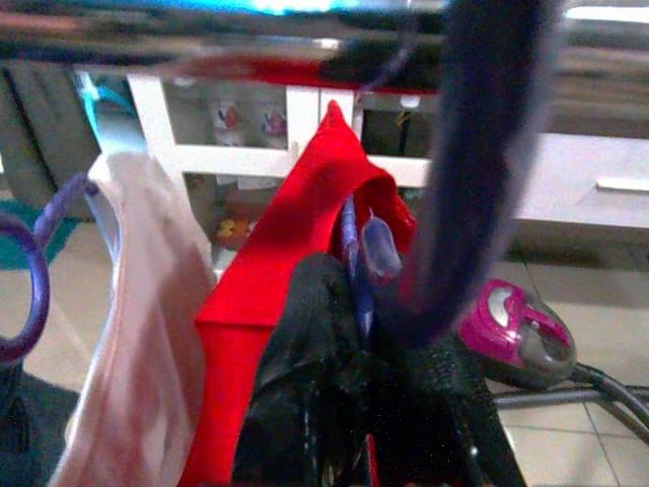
Checking: how far is the point at (145, 116) from my camera right now? In centimetres, please. A rough figure will do.
Answer:
77
From the viewpoint of this shot, is the point at (481, 388) under 10 cm away? Reply YES or NO.
Answer:
YES.
Give me the direct distance from the point at (290, 141) to the point at (561, 368). In centimetres, please. A rough figure will do.
Answer:
76
The point at (171, 151) is less than 51 cm from camera, true? Reply YES or NO.
Answer:
NO.
Estimate how far from the lens the point at (563, 343) is. In centimetres, please. A rough figure will do.
Answer:
90
What is the distance between the point at (571, 359) and the point at (145, 116), measured point to point? In centimetres, please. A rough figure will do.
Answer:
102
